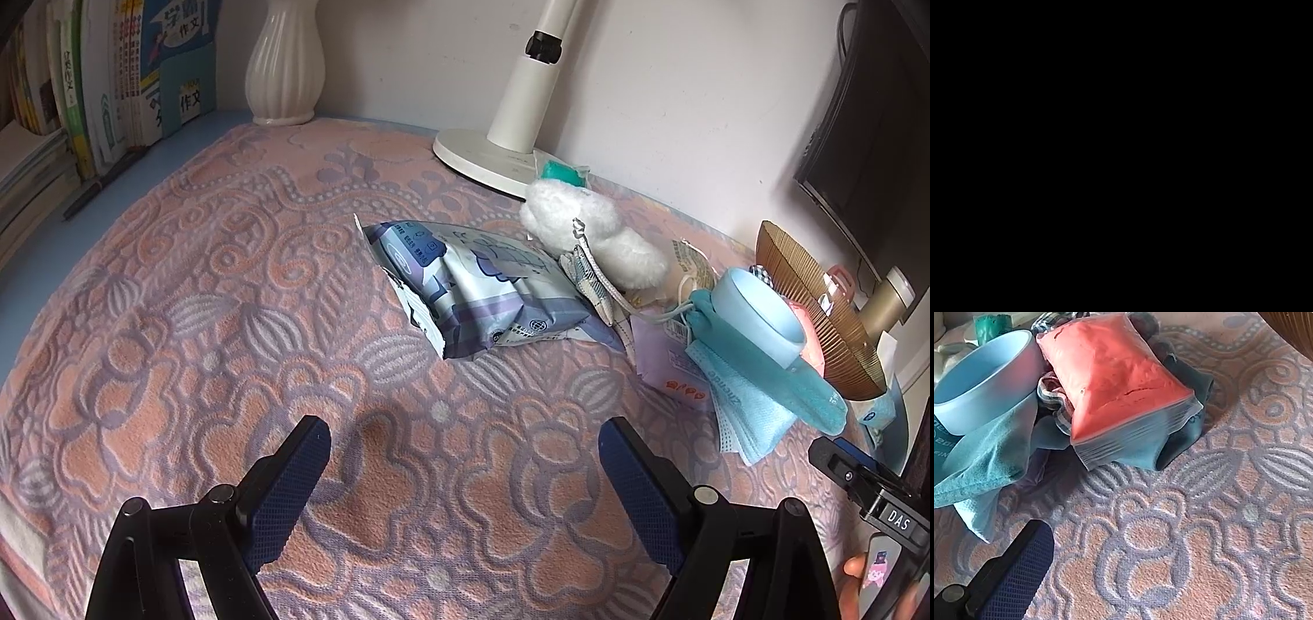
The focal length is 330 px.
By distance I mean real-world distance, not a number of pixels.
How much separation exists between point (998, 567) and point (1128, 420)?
74mm

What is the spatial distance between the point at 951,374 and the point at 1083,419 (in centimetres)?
10.8

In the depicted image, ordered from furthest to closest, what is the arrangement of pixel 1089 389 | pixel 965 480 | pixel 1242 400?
1. pixel 1242 400
2. pixel 1089 389
3. pixel 965 480

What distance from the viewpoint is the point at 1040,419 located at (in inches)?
5.78

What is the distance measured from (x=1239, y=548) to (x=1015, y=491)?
134mm

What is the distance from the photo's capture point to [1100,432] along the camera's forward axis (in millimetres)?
126

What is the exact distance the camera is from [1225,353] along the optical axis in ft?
0.69

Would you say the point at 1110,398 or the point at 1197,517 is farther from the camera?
the point at 1197,517

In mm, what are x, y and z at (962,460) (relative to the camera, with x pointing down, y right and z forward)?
(-1, -69, 129)

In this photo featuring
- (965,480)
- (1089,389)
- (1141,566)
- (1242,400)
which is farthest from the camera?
(1242,400)

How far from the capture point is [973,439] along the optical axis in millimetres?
136

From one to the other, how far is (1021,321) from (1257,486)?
0.981 ft

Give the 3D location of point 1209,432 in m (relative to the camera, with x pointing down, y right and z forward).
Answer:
(-0.018, 0.047, 0.176)

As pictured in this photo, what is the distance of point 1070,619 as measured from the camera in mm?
137

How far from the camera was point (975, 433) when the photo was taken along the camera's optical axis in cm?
13.9

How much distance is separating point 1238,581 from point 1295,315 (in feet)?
0.38

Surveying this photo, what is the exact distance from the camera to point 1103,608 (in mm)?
137

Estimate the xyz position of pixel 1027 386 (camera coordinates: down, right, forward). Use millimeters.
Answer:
(-36, -46, 148)

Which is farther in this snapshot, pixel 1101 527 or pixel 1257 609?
pixel 1101 527

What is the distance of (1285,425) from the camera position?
159 millimetres

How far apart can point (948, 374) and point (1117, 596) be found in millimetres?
153

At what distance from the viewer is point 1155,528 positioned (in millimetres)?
152

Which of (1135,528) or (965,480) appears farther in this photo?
(1135,528)
